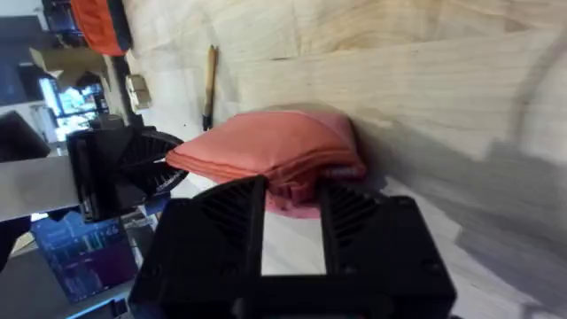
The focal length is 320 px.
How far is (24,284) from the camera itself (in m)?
2.088

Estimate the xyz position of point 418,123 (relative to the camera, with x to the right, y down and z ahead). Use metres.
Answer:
(0.077, -0.018, 0.191)

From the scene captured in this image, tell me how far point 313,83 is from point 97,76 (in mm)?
3100

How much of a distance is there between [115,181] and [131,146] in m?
0.042

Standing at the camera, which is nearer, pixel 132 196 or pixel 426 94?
pixel 426 94

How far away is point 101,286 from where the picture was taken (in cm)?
189.9

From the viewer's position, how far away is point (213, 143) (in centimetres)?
25.9

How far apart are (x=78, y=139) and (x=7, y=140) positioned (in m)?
0.081

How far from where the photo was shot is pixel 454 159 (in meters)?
0.178

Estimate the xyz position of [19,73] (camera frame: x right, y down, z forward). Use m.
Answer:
(-3.712, -1.137, 4.495)

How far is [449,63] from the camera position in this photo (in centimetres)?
16.6

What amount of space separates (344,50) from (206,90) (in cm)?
26.5

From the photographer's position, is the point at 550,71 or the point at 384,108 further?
the point at 384,108

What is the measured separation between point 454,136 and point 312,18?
13.5 cm

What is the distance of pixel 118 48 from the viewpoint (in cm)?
80.2

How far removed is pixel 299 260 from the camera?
14.40 inches

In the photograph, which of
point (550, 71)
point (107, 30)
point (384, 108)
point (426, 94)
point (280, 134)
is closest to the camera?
point (550, 71)

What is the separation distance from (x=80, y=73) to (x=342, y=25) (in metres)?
2.904

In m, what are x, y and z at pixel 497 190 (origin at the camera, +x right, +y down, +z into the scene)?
(0.106, 0.018, 0.164)

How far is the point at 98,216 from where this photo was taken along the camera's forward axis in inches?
13.80

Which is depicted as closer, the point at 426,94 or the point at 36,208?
the point at 426,94

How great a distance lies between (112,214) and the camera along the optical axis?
36.1cm

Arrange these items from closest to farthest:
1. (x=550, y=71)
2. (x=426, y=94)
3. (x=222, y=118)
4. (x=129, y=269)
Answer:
(x=550, y=71) → (x=426, y=94) → (x=222, y=118) → (x=129, y=269)
